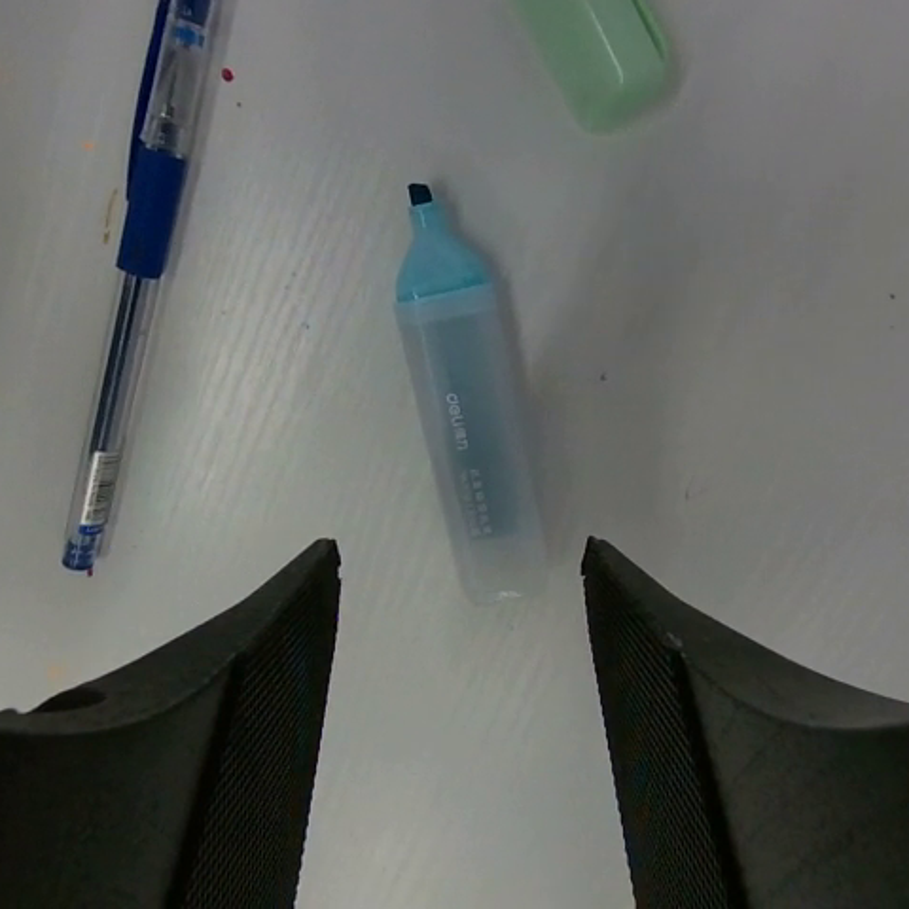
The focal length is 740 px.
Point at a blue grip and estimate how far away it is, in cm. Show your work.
Location: (158, 180)
Endpoints: (139, 278), (163, 153)
Size in the image = √((163 - 139)² + (278 - 153)²) = 127 px
Actual size ≈ 2.9 cm
Distance = focal length × actual size / size in the image = 740 × 2.9 / 127 = 16.9 cm
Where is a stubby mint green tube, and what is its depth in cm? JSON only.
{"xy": [447, 311], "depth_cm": 16.8}
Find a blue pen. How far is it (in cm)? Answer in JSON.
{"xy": [178, 52], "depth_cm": 16.6}
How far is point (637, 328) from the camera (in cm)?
17.7
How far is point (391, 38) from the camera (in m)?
0.165
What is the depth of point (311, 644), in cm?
12.3
